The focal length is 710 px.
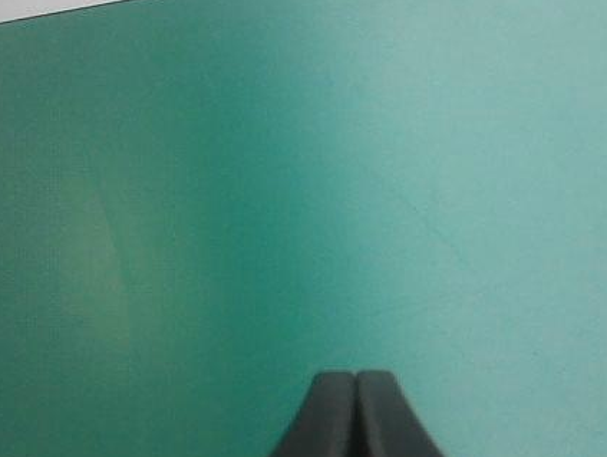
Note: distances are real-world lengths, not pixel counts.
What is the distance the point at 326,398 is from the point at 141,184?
46.8 centimetres

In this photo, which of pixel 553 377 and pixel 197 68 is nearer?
pixel 553 377

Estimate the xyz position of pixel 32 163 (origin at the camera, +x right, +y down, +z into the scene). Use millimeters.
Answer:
(-211, -51, 576)

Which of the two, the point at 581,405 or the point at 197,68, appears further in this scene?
the point at 197,68

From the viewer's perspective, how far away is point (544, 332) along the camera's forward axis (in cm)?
44.5

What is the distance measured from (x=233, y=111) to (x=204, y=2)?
0.121m

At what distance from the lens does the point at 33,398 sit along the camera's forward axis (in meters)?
0.487

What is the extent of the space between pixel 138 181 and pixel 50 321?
0.392ft

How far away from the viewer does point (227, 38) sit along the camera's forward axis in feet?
1.978

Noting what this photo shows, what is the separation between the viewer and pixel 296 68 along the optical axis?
1.894ft

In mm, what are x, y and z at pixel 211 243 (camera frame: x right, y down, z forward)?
(-66, 11, 518)

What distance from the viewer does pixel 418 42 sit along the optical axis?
57.0 cm

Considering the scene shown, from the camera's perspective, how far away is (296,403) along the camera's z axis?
45.6cm

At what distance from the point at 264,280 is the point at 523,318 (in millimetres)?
177

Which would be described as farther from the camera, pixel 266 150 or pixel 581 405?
pixel 266 150

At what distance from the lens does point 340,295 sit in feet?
1.586

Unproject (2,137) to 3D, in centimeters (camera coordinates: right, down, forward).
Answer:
(-24.0, -7.3, 59.2)

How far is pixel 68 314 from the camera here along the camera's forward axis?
0.511m

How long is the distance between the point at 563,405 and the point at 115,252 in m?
0.324

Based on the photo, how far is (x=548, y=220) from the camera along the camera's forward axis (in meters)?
0.482

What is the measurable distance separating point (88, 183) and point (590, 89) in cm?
38.7
